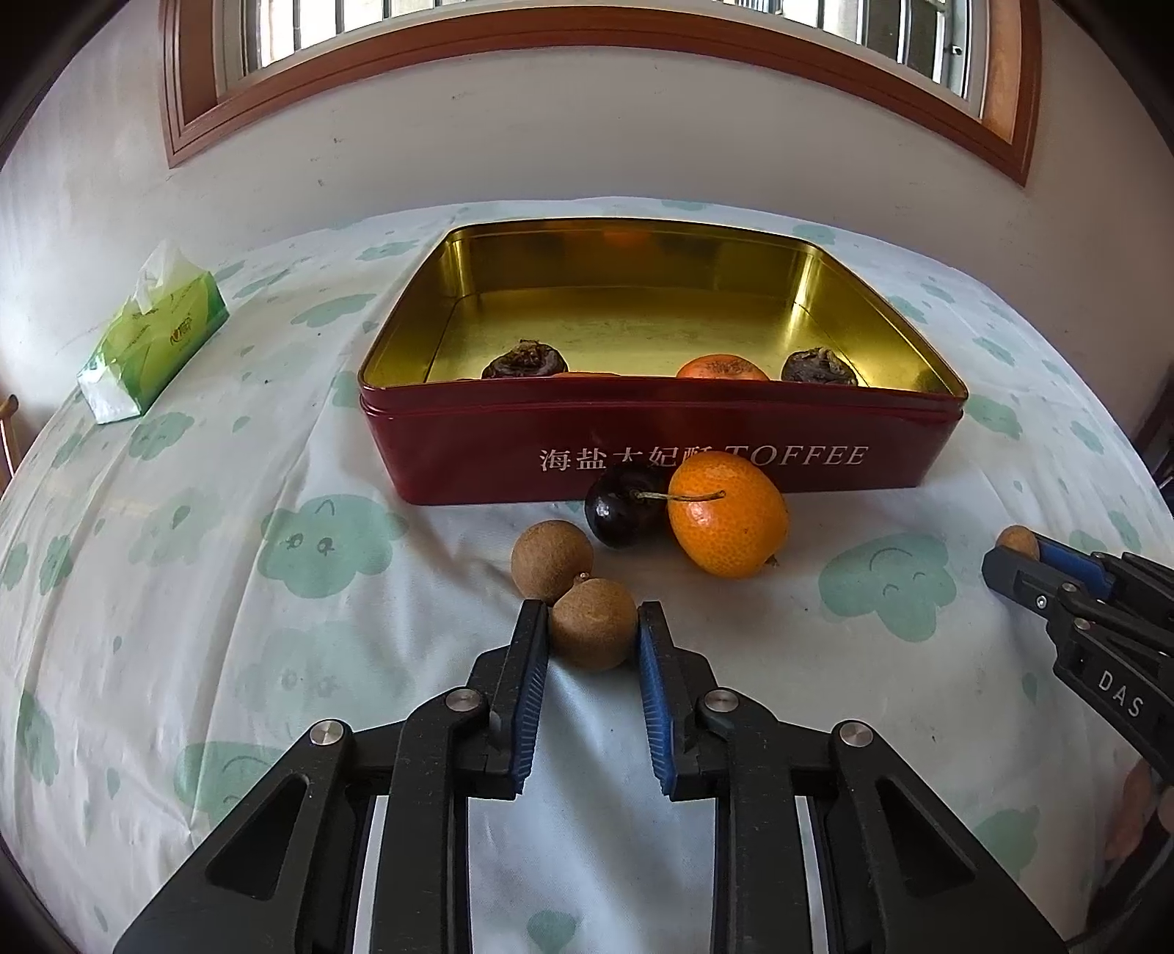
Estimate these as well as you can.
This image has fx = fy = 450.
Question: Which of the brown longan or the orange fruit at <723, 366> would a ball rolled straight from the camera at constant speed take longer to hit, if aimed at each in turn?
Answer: The orange fruit.

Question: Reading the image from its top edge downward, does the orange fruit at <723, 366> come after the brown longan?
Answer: No.

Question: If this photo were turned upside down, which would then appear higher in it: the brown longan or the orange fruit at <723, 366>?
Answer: The brown longan.

